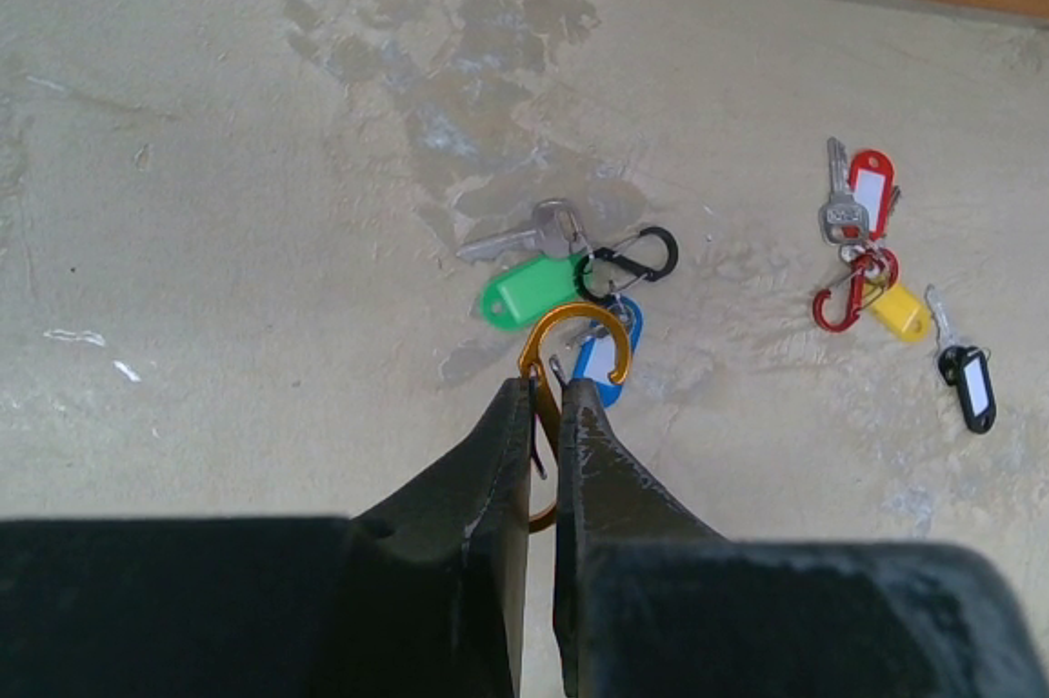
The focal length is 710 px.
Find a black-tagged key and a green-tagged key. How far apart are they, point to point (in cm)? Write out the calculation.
Black-tagged key: pixel (966, 378), depth ≈ 36.0 cm
Green-tagged key: pixel (522, 288), depth ≈ 28.5 cm
Difference in the image plane ≈ 22.5 cm
Depth difference = 36.0 − 28.5 = 7.5 cm
Distance = √(difference in the image plane² + depth difference²) = √(22.5² + 7.5²) = 23.7 cm
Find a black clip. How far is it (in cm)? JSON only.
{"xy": [637, 260], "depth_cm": 30.7}
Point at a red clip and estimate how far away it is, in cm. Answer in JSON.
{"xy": [846, 302], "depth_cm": 34.5}
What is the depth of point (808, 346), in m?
0.336
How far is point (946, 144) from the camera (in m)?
0.377
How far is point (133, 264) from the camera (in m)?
0.240
